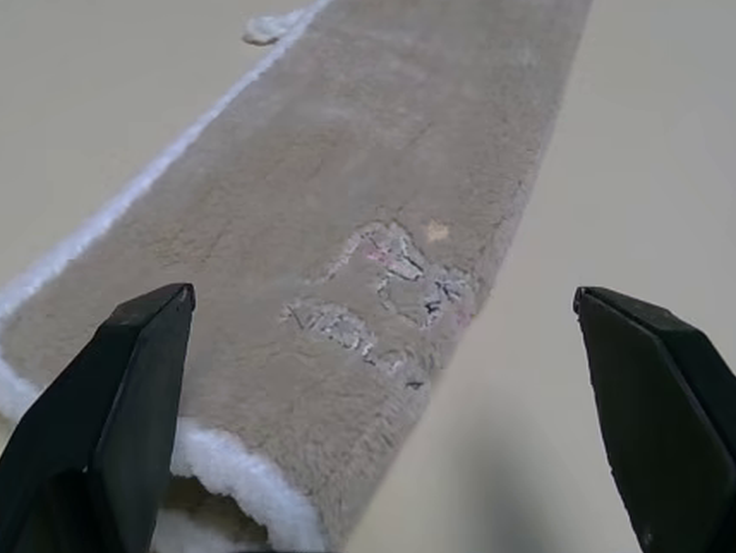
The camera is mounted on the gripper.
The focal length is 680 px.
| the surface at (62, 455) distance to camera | 75 mm |
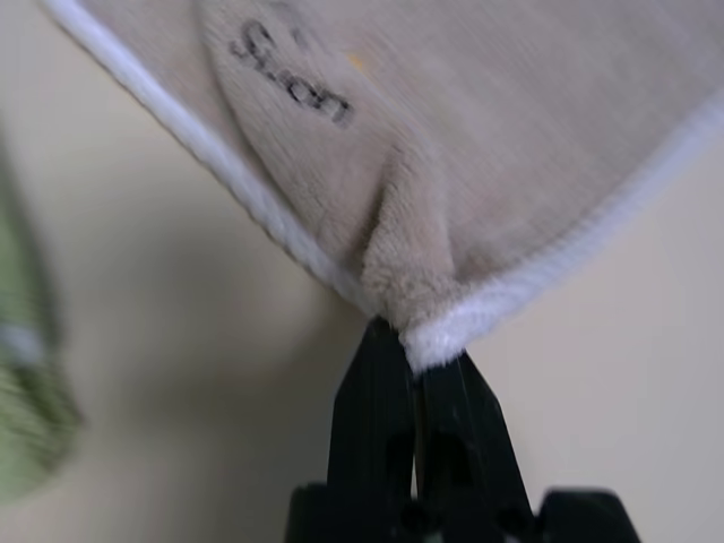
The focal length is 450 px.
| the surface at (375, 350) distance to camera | 93 mm |
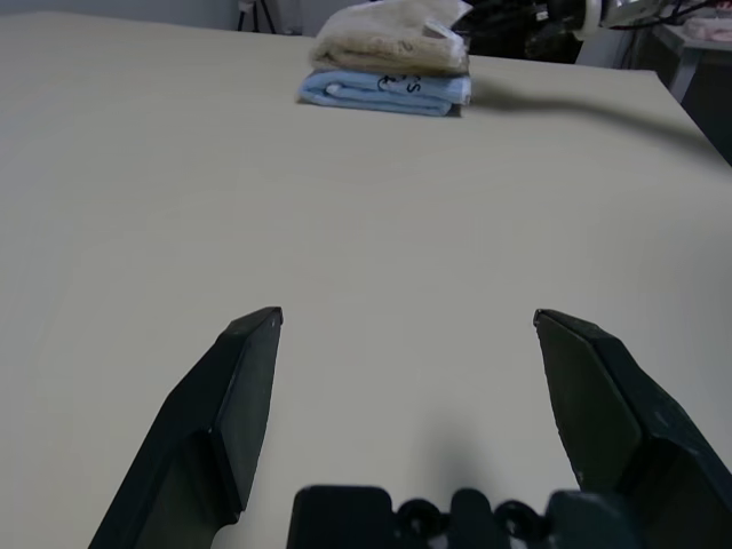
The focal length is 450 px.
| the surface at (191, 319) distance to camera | 207 mm |
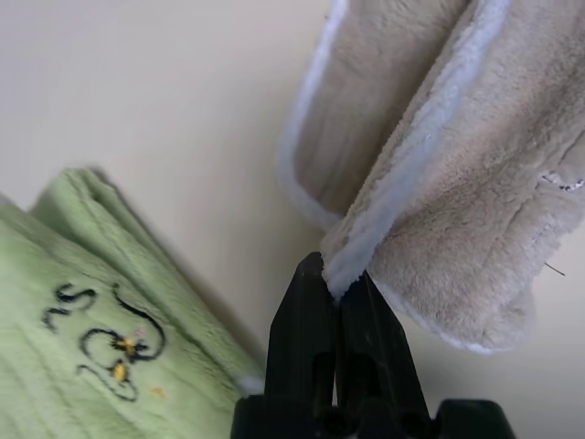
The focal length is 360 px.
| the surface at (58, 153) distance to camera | 212 mm |
